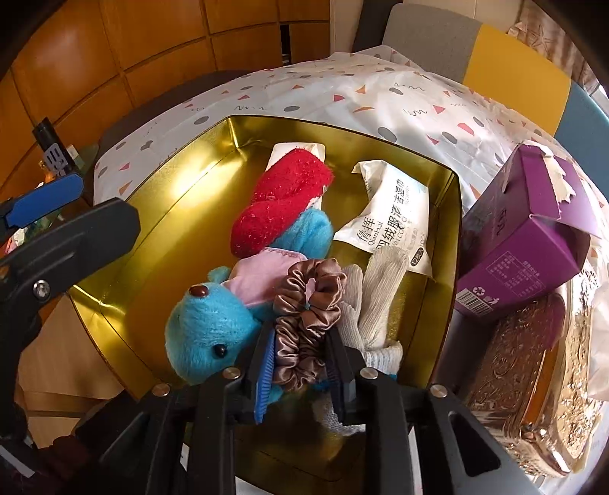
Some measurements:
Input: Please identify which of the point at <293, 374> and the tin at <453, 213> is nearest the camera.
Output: point at <293, 374>
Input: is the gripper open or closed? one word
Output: open
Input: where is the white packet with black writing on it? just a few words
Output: in the gold tray
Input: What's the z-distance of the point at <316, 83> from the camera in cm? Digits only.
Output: 37.2
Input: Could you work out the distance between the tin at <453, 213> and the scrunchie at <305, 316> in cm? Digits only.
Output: 15.2
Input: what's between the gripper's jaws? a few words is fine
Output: a shiny brown scrunchie
